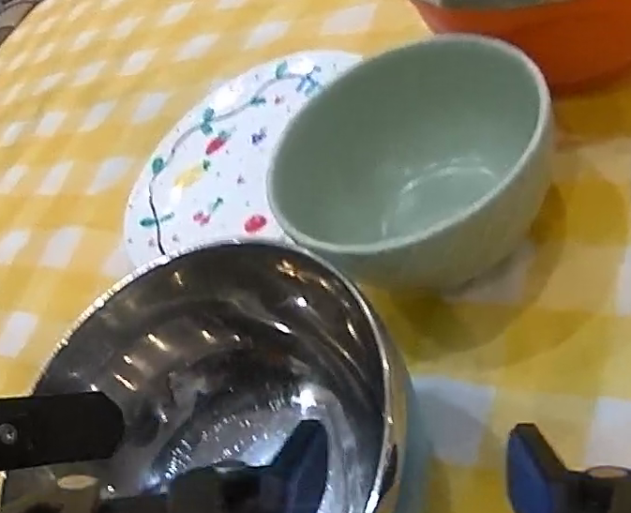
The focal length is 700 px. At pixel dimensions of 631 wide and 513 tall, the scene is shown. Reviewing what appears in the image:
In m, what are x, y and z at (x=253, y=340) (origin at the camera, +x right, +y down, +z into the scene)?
(-0.018, 0.023, 0.195)

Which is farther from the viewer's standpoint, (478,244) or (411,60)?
(411,60)

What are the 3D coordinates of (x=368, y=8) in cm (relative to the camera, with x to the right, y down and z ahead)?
(2.8, -14.2, 38.7)

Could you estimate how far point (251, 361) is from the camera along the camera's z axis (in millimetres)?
196

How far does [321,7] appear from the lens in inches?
16.38

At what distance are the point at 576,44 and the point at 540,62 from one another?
0.02 meters

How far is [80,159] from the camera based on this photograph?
1.463 feet

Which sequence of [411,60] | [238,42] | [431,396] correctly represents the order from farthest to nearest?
[238,42], [411,60], [431,396]

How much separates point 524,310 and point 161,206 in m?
0.20

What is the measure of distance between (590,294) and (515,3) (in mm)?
102

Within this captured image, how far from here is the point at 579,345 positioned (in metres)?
0.21

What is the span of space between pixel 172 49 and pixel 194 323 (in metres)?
0.34

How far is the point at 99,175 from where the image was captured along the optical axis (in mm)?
418

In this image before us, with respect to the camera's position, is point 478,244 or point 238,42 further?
point 238,42

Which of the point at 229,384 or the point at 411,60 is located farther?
the point at 411,60

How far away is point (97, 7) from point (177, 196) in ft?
1.28

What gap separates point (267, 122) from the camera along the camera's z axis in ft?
1.16

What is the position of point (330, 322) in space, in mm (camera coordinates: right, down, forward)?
(4, 16, 177)

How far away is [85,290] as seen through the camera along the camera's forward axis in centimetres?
35.2

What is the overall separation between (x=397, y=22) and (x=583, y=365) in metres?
0.23

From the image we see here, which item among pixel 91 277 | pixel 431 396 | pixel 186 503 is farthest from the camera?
pixel 91 277

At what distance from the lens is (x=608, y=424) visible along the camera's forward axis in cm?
18.8

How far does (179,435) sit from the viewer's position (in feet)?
0.65
